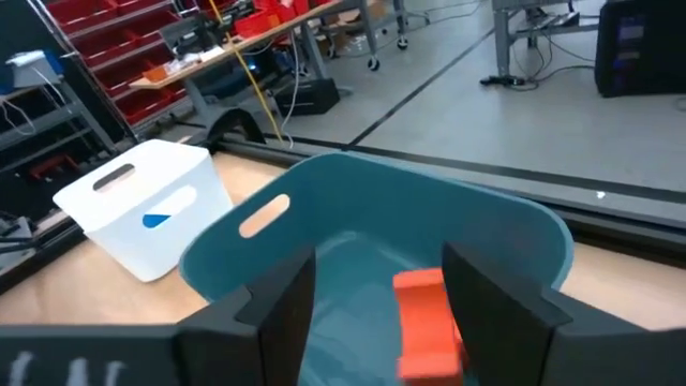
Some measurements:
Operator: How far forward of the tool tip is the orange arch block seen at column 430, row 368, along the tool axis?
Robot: Around 0.034 m.
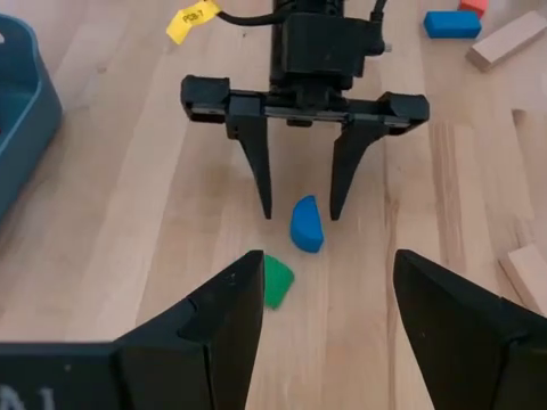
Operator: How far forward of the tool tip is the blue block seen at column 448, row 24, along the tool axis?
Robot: Around 0.371 m.
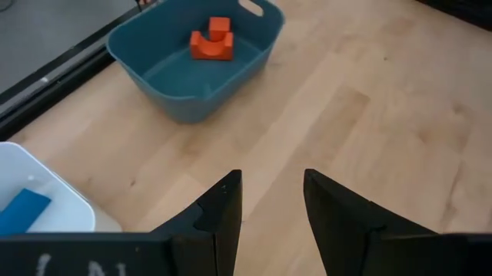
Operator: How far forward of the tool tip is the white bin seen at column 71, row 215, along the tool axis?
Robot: Around 0.132 m.
